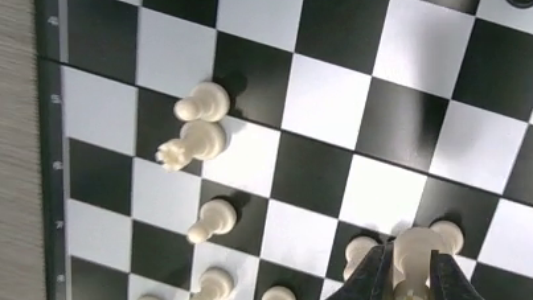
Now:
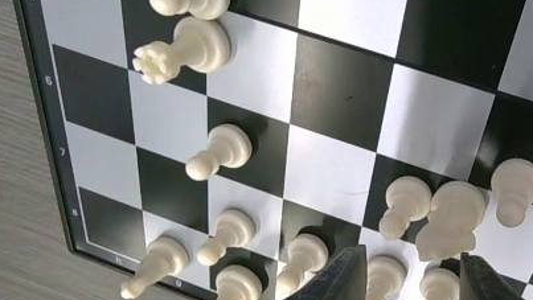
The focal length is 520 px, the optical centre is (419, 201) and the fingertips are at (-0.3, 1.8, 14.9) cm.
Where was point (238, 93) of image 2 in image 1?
[228, 175]
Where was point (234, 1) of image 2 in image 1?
[232, 109]
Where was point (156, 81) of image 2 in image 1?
[174, 168]
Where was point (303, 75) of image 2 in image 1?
[283, 162]
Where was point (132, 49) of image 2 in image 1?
[150, 143]
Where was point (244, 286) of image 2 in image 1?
out of view
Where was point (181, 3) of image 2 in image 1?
[198, 112]
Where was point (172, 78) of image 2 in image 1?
[184, 166]
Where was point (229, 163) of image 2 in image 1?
[219, 230]
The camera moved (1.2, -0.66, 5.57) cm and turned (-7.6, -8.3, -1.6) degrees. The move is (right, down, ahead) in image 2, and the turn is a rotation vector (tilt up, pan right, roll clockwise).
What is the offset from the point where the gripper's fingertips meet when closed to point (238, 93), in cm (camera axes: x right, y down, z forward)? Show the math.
Match in image 1: (228, 175)
Lens distortion: small
With the camera's turn undone = (228, 175) rotated by (7.6, 8.3, 1.6) degrees = (309, 103)
Parallax in x = 309 − 238 = 71 px
Pixels from centre = 309 − 419 = -110 px
Depth = (focal length × move right − pixels from centre × move ahead) ÷ parallax = (520 × 1.2 − (-110) × 5.57) ÷ 71 = (624 − (-612.7)) ÷ 71 = 1236.7 ÷ 71 = 17.4 cm
Right of the camera = (x − centre x) × depth ÷ focal length = (238 − 419) × 17.4 ÷ 520 = -6.1 cm
Down from the camera = (y − centre y) × depth ÷ focal length = (93 − 201) × 17.4 ÷ 520 = -3.6 cm
From the fingertips = (right, down, depth) − fingertips = (-6.1, -3.6, 17.4) − (-0.3, 1.8, 14.9) = (-5.8, -5.4, 2.5) cm
Would closing now pinch that exact spot? no
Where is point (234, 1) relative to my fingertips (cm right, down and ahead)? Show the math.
Match in image 1: (232, 109)
Lens distortion: small
With the camera's turn undone = (232, 109) rotated by (7.6, 8.3, 1.6) degrees = (312, 37)
Parallax in x = 312 − 234 = 78 px
Pixels from centre = 312 − 419 = -107 px
Depth = (focal length × move right − pixels from centre × move ahead) ÷ parallax = (520 × 1.2 − (-107) × 5.57) ÷ 78 = (624 − (-595.99)) ÷ 78 = 1219.99 ÷ 78 = 15.6 cm
Right of the camera = (x − centre x) × depth ÷ focal length = (234 − 419) × 15.6 ÷ 520 = -5.5 cm
Down from the camera = (y − centre y) × depth ÷ focal length = (1 − 201) × 15.6 ÷ 520 = -6.0 cm
From the fingertips = (right, down, depth) − fingertips = (-5.5, -6.0, 15.6) − (-0.3, 1.8, 14.9) = (-5.2, -7.8, 0.7) cm
Would closing now pinch that exact spot? no
